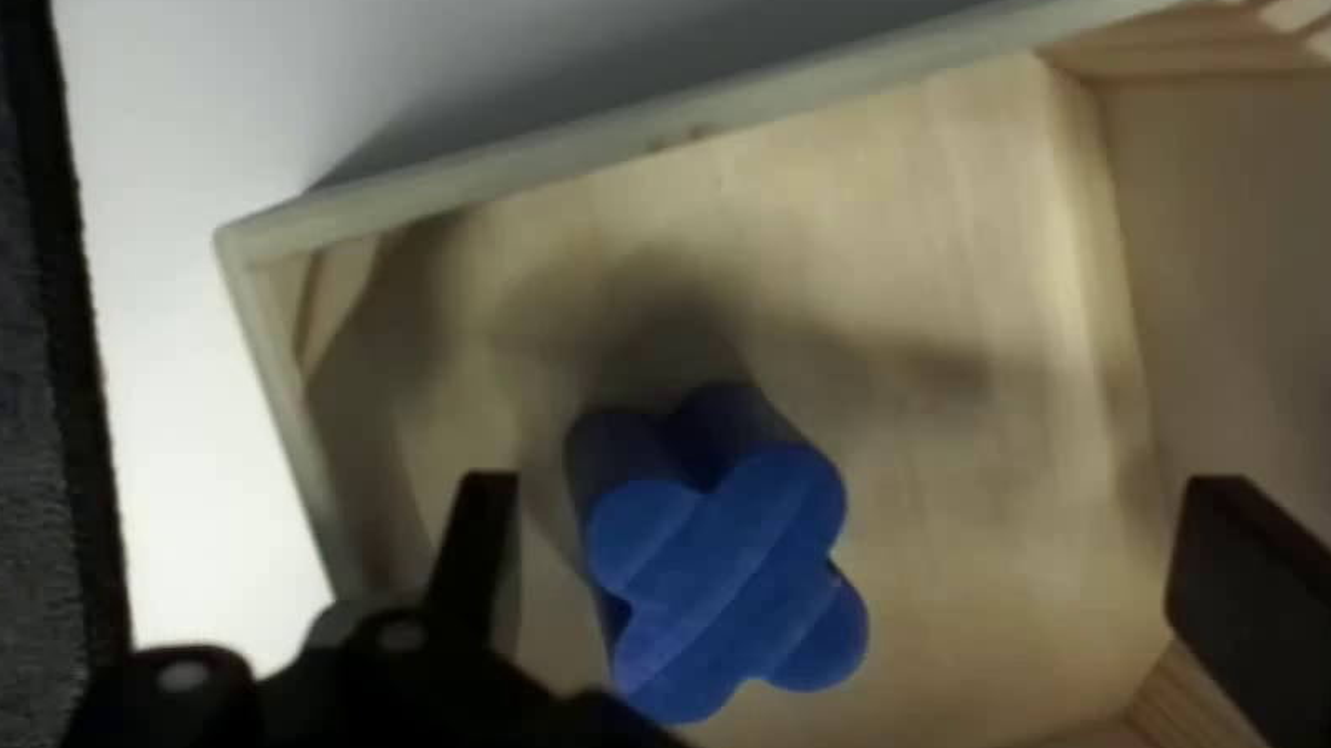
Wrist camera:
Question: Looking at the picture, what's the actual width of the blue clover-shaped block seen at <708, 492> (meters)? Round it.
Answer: about 0.03 meters

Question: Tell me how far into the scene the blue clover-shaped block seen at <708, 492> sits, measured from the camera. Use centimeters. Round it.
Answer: about 16 centimeters

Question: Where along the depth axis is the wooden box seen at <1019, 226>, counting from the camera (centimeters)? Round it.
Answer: about 20 centimeters

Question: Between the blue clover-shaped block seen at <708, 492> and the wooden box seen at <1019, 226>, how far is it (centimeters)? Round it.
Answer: about 8 centimeters

